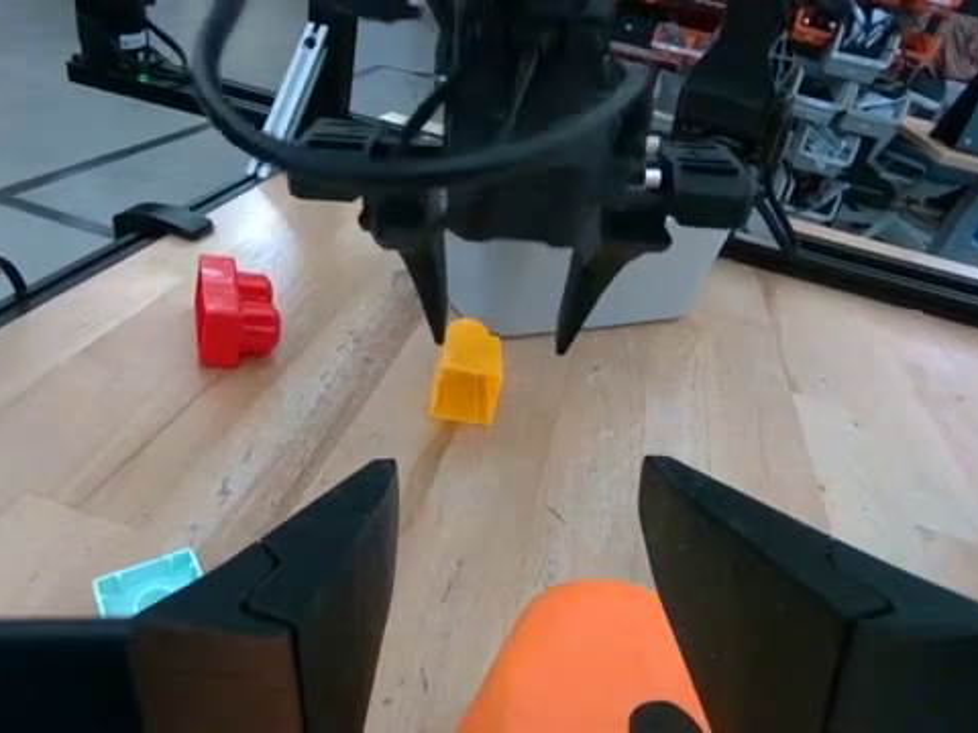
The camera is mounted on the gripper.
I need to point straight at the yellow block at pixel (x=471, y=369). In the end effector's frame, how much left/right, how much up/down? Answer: You'd move 0.2 cm left and 5.2 cm down.
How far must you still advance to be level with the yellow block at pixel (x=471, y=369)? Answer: About 19.3 cm along the axis.
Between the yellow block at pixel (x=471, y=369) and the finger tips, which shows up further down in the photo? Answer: In the photo, the finger tips appear further down.
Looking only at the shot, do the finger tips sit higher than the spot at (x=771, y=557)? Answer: Yes.
